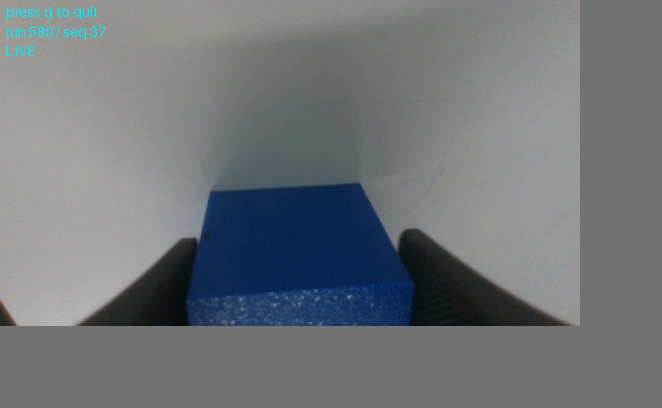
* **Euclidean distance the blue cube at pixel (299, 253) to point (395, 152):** 0.054 m
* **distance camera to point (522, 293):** 0.161 m
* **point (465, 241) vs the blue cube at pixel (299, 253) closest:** The blue cube at pixel (299, 253)
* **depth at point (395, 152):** 0.136 m
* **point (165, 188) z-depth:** 0.133 m
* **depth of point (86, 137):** 0.125 m
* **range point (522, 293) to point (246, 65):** 0.137 m
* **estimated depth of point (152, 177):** 0.131 m
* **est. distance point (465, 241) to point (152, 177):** 0.112 m
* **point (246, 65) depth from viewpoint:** 0.122 m
